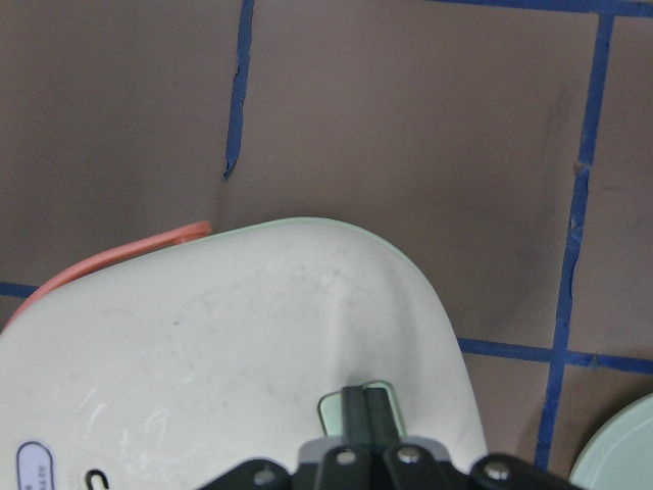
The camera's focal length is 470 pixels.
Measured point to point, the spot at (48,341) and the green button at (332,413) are 10 cm apart.
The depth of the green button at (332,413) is 15 cm.
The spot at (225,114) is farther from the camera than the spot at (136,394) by 18 cm.
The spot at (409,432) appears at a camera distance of 16 cm.
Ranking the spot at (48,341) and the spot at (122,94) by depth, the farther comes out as the spot at (122,94).
